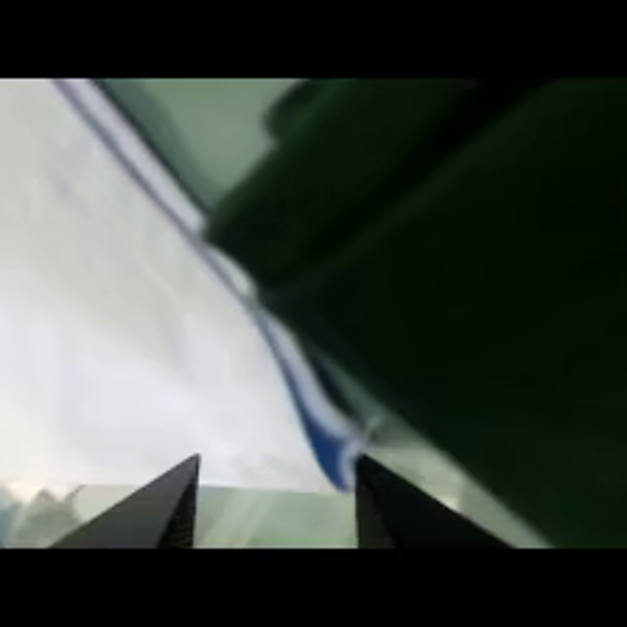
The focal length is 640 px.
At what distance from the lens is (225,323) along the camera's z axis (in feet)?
0.61

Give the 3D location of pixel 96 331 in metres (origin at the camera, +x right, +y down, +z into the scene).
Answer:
(-0.061, -0.006, 0.222)

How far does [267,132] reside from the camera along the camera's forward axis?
13.5 centimetres

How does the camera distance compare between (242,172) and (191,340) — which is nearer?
(242,172)

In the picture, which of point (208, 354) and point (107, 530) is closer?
point (107, 530)

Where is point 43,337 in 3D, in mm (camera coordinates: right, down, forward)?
(-87, -4, 243)

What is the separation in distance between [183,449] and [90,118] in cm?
13.6

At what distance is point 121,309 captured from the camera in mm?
206

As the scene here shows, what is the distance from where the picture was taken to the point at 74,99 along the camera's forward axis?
6.08 inches

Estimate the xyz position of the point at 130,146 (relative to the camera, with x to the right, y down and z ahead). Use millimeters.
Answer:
(-35, -49, 156)

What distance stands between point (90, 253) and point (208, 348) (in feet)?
0.15

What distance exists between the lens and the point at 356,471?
189mm

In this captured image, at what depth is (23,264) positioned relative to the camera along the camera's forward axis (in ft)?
0.70

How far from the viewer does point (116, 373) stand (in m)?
0.24

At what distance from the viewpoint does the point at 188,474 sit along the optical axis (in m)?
0.17

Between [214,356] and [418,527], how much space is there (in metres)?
0.09

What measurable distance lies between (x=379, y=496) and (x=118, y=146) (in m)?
0.11

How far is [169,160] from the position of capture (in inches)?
6.02

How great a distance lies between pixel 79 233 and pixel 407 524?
0.402 ft
